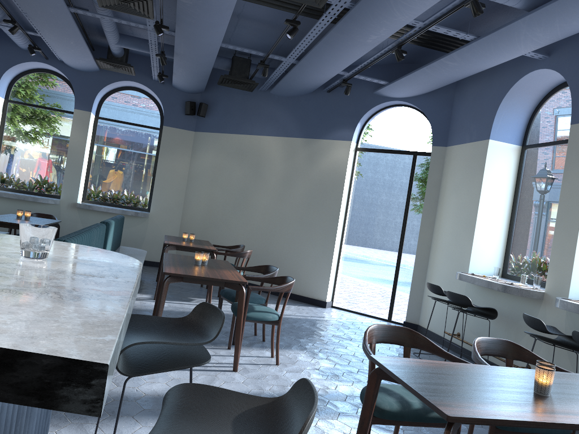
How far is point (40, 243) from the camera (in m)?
1.54
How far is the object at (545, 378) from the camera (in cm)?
220.3
